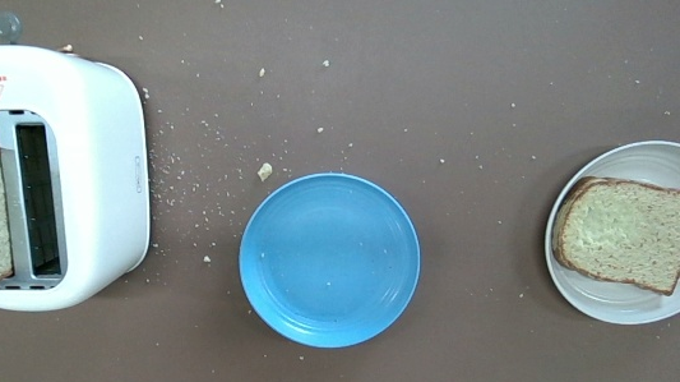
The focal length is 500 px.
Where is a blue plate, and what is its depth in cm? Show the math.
Location: (328, 261)
Opposite edges: (239, 260), (420, 260)
Apparent span = 420 - 239 = 181 px
True span ≈ 20.0 cm
Depth = focal length × true span / apparent span = 500 × 20.0 / 181 = 55.2 cm
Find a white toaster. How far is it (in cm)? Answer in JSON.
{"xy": [100, 159], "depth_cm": 42.3}
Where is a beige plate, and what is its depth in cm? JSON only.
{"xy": [629, 308], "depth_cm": 55.2}
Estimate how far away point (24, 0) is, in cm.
52.5
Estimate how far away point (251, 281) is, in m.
0.561
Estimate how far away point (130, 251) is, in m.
0.504
